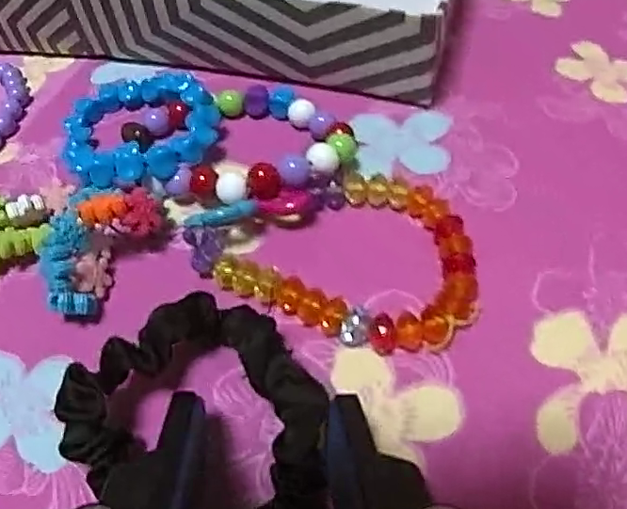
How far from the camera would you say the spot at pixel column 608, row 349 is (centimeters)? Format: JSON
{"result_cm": 13.8}
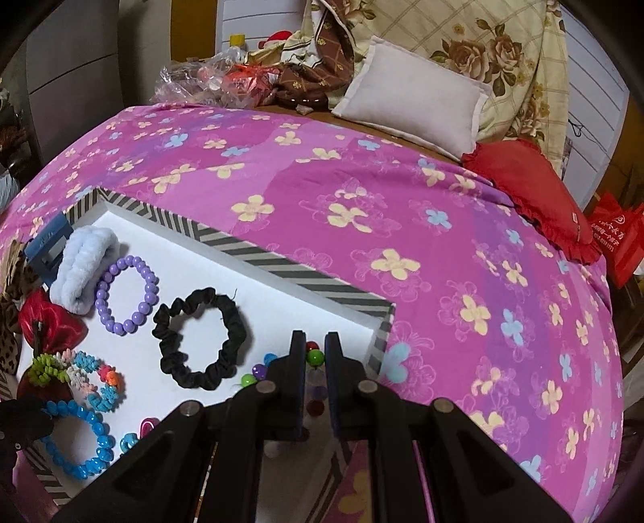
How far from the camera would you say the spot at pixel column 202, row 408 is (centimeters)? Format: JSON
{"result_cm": 6.6}
